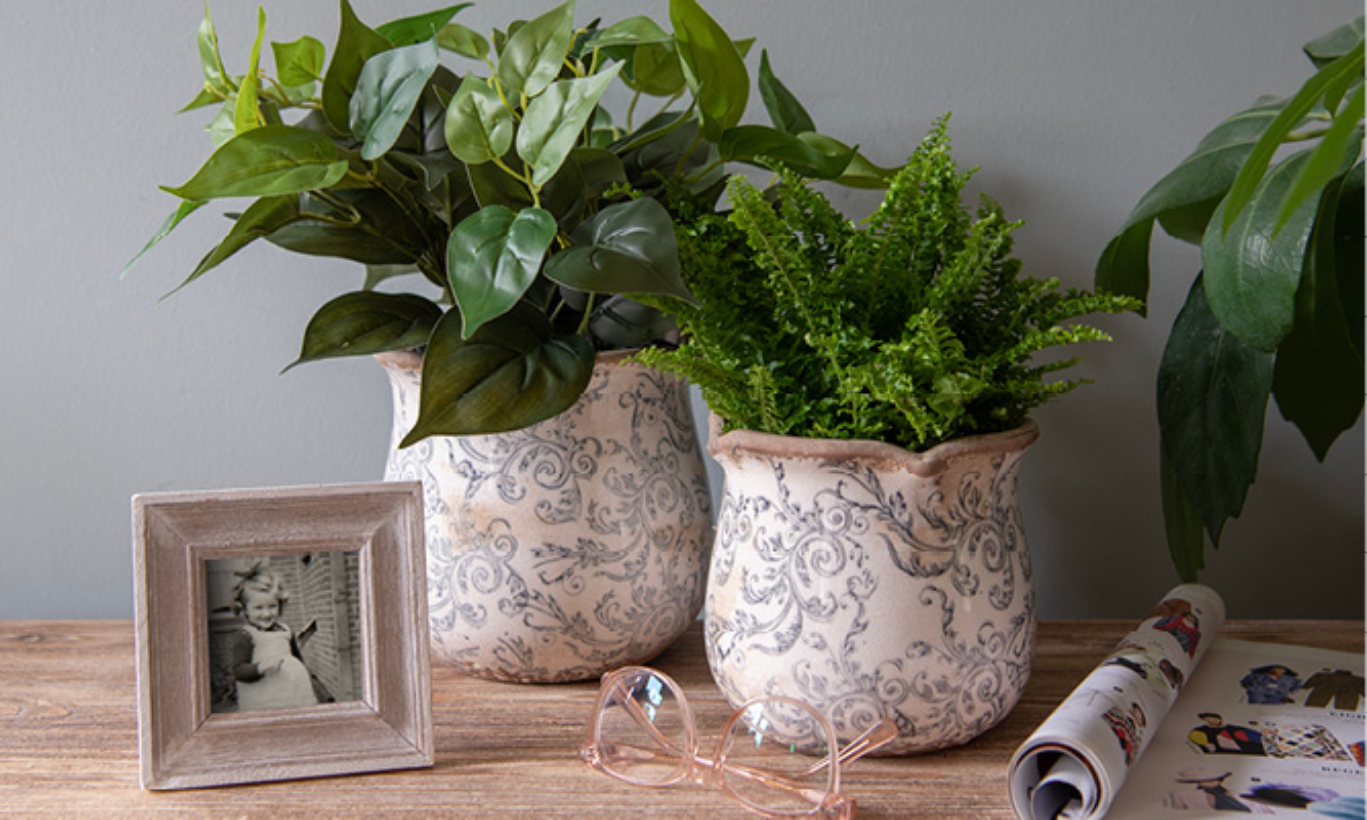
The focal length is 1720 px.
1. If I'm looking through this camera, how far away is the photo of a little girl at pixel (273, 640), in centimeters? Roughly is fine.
The camera is 82 cm from the photo of a little girl at pixel (273, 640).
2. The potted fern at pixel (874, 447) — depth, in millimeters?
Its depth is about 774 mm.
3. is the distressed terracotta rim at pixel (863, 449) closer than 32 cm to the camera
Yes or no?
no
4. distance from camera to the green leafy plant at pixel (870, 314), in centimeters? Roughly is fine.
I'd estimate 81 cm.
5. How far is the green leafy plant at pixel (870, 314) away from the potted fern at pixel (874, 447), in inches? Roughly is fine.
About 3 in, straight-line.
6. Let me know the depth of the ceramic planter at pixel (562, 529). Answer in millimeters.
Somewhere near 890 mm.
